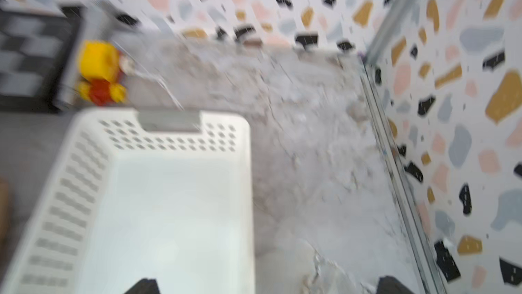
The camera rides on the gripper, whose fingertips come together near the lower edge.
left/right + up/down from the gripper's centerline to the yellow toy at (99,66) left: 25.7 centimetres / up: 4.6 centimetres
How far does the camera sit from the yellow toy at (99,66)? ~35.0 centimetres
